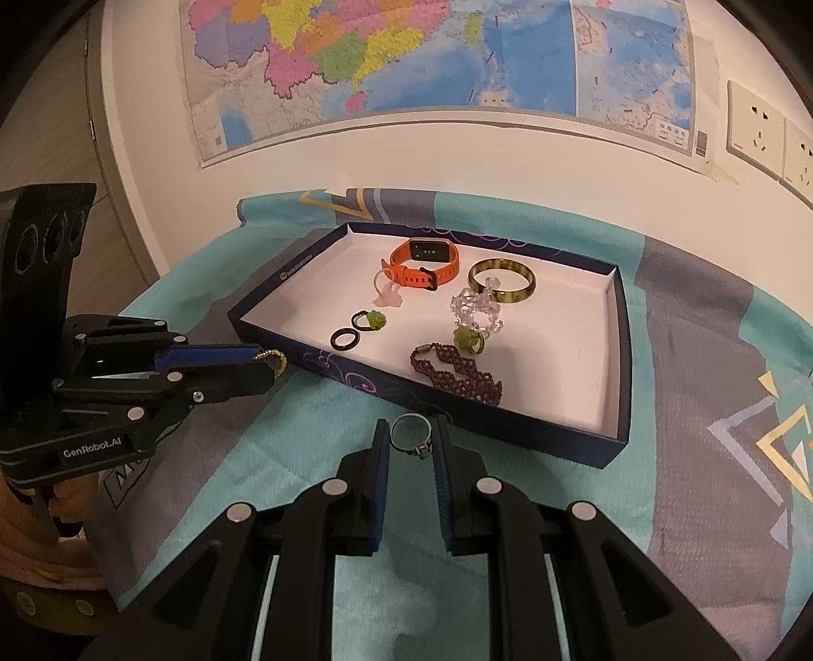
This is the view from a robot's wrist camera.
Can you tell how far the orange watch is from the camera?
Roughly 30.1 centimetres
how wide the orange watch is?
Roughly 7.2 centimetres
